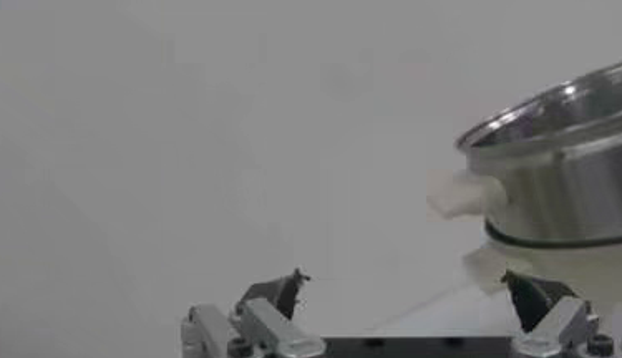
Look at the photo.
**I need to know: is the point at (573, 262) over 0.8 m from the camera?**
No

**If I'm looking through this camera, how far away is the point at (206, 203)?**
Approximately 0.676 m

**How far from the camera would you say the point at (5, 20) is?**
Approximately 0.627 m

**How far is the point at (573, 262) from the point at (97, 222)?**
Approximately 0.535 m

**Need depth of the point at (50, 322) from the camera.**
Approximately 0.681 m

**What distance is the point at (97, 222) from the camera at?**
Approximately 0.667 m

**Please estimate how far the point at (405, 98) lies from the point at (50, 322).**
Approximately 0.500 m

